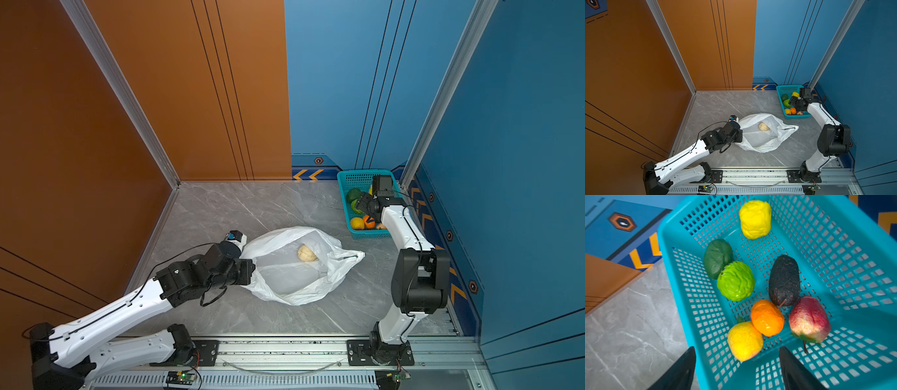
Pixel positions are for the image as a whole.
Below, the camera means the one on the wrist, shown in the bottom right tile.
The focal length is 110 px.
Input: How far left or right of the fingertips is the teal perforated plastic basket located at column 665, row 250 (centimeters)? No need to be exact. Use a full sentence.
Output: In the left-right direction, the teal perforated plastic basket located at column 665, row 250 is displaced from the claw by 14 centimeters to the left.
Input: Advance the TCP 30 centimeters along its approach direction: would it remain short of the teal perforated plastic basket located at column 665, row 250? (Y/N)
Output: N
